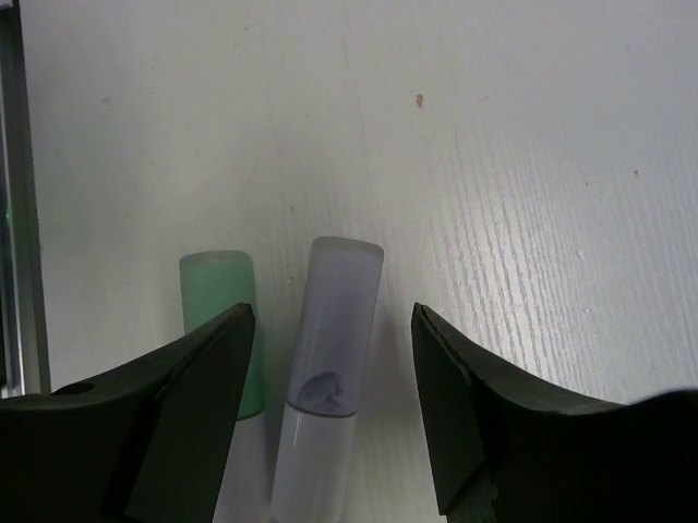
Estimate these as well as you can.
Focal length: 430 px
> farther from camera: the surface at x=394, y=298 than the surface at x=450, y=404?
Yes.
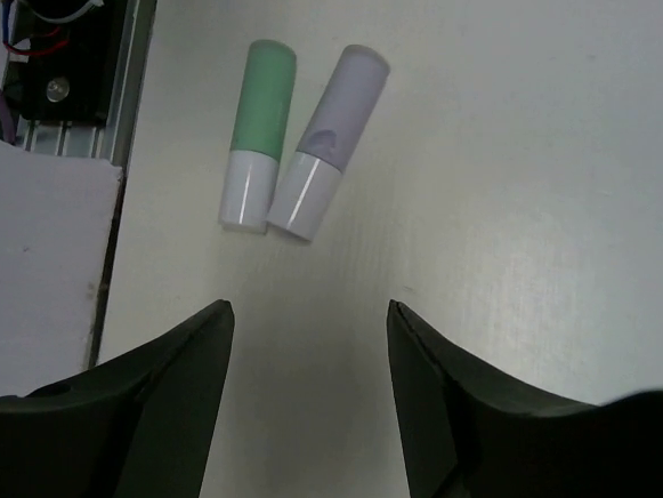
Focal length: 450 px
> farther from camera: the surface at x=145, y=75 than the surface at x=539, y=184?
Yes.
